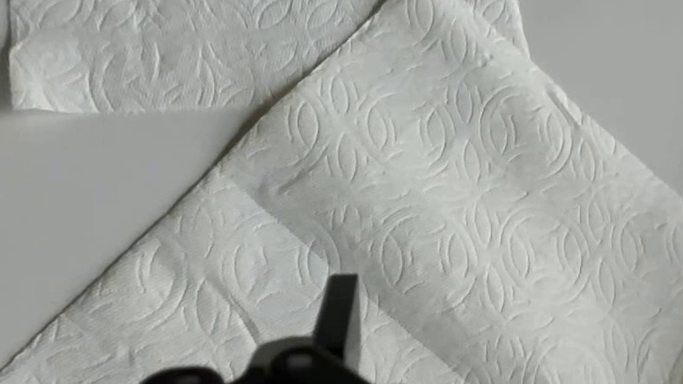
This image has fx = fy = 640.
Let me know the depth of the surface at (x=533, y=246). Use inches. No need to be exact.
14 in.
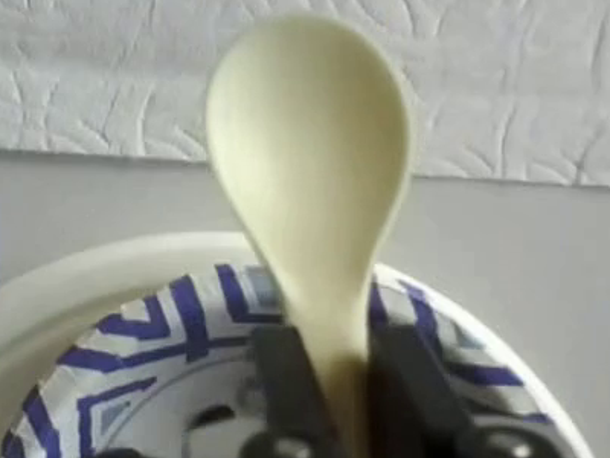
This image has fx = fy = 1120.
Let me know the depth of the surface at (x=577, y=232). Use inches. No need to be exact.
13 in.
